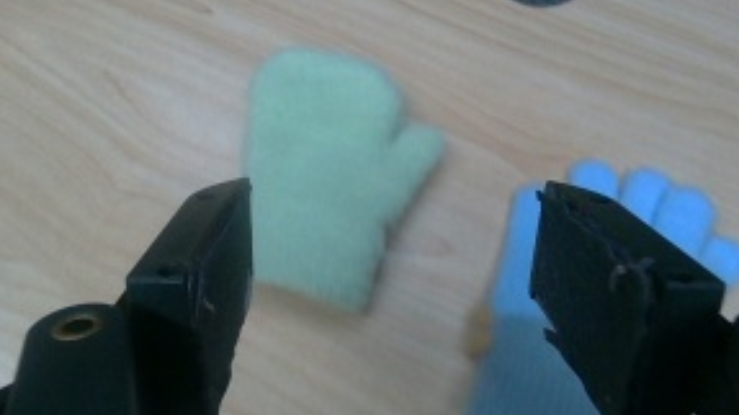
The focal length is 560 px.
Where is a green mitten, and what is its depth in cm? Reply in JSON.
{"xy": [341, 161], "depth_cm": 22.7}
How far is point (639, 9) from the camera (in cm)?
28.3
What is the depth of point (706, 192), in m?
0.24
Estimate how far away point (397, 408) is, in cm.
20.6
